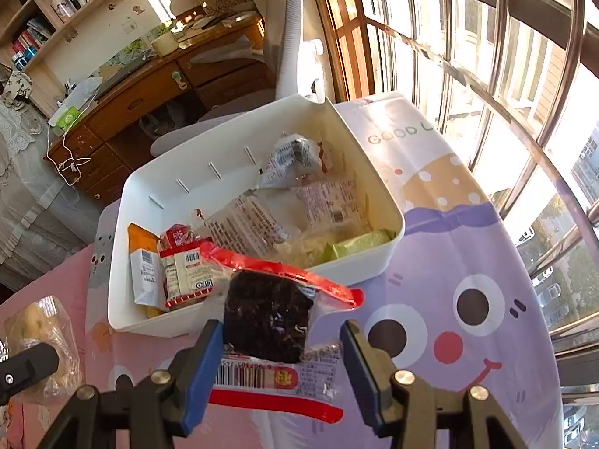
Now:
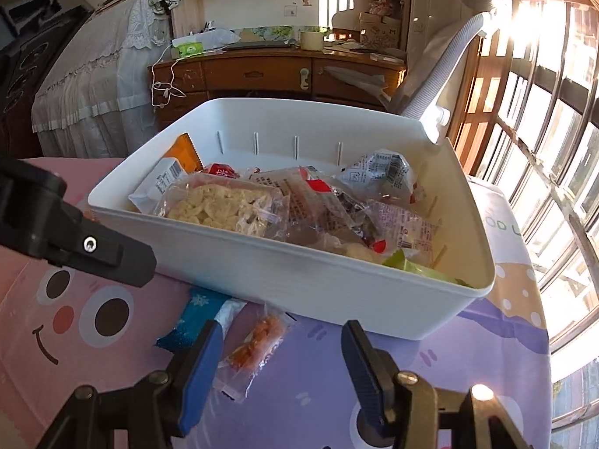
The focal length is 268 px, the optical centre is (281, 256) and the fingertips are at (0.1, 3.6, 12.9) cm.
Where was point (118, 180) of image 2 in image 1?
[117, 295]
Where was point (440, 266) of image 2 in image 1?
[370, 214]
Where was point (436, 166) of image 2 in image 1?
[329, 123]
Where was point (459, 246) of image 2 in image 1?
[373, 193]
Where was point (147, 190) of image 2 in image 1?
[143, 287]
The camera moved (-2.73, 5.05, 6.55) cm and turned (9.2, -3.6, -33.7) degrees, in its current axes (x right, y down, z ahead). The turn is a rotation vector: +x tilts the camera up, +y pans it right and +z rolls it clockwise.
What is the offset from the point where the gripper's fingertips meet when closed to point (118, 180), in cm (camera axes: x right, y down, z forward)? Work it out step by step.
Match in image 1: (117, 295)
Lens distortion: significant, but it mostly cancels in the depth
With the camera's turn undone = (117, 295) rotated by (-9.2, 3.6, 33.7) degrees = (131, 244)
Shift in y = 244 − 180 = 64 px
Pixels from centre = 244 − 256 = -12 px
Depth = (focal length × move down − pixels from centre × move ahead) ÷ shift = (268 × 5.05 − (-12) × 6.55) ÷ 64 = (1353.4 − (-78.6)) ÷ 64 = 1432 ÷ 64 = 22.4 cm
Right of the camera ≈ -16.4 cm
Down from the camera ≈ -7.5 cm
Offset = (right, down, depth) − fingertips = (-16.4, -7.5, 22.4) − (0.1, 3.6, 12.9) = (-16.5, -11.1, 9.5) cm
Between the fingers? no
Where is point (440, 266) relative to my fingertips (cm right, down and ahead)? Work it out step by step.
Match in image 1: (370, 214)
Lens distortion: too large to triangulate
Depth by eye ≈ 20.5 cm
Right of the camera ≈ 13.9 cm
Down from the camera ≈ 0.9 cm
Offset = (right, down, depth) − fingertips = (13.9, 0.9, 20.5) − (0.1, 3.6, 12.9) = (13.8, -2.7, 7.6) cm
Between the fingers? no
